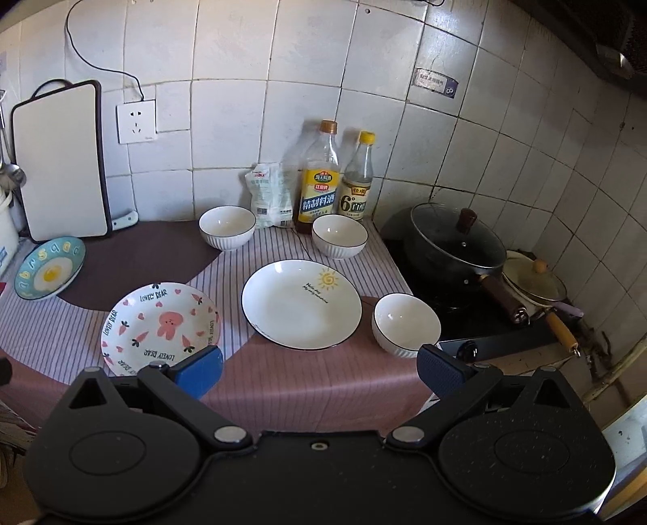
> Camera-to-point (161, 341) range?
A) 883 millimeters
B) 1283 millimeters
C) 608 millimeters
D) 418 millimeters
D
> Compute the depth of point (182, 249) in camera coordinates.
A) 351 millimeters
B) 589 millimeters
B
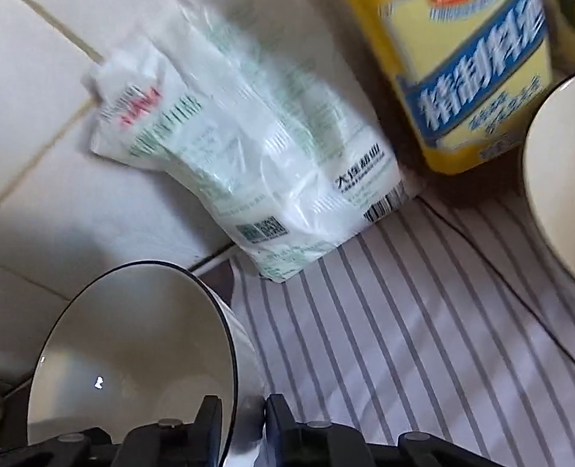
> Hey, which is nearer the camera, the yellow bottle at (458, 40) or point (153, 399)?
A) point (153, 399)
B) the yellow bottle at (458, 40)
B
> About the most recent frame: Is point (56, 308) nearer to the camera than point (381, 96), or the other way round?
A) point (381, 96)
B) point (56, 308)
A
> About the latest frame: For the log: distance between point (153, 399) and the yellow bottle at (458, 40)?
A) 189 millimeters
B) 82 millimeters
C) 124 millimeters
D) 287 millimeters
A
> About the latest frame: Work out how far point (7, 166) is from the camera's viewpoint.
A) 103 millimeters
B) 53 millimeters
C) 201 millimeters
C
